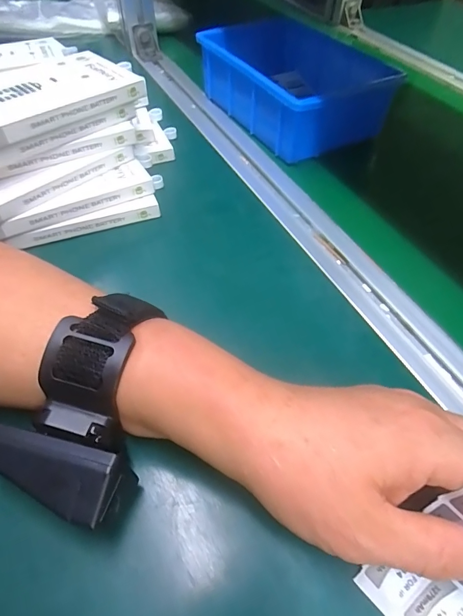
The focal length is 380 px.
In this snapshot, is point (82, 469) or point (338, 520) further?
point (82, 469)

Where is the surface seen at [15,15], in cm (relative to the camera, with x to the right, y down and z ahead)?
(-33.1, -44.9, 58.8)

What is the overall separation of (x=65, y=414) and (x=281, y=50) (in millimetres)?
472

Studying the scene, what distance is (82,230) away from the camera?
0.307m

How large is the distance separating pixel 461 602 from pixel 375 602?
0.034 metres

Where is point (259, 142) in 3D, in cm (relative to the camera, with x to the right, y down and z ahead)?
(3.0, -17.4, 40.4)

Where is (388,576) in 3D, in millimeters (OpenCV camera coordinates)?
(69, 118, 169)

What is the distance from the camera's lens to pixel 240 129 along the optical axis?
0.420 meters

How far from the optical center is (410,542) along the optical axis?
13.7 cm

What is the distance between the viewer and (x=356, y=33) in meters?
0.628

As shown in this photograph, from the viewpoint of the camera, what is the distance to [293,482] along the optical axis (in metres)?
0.145

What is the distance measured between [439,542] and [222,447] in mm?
86

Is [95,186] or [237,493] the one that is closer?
[237,493]

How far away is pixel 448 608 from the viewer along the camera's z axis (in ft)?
0.523

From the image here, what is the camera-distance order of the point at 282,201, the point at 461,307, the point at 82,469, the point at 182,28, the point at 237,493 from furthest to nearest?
the point at 182,28 > the point at 282,201 > the point at 461,307 > the point at 237,493 > the point at 82,469

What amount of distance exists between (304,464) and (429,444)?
46 millimetres

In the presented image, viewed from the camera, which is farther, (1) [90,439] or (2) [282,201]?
(2) [282,201]

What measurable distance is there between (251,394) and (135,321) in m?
0.064

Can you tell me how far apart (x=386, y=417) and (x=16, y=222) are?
0.274 meters

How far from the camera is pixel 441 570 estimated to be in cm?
13.8

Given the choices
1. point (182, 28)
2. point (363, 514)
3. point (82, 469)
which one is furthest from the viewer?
point (182, 28)

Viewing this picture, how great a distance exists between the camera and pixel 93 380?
167 millimetres

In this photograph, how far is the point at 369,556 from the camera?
13.8 centimetres
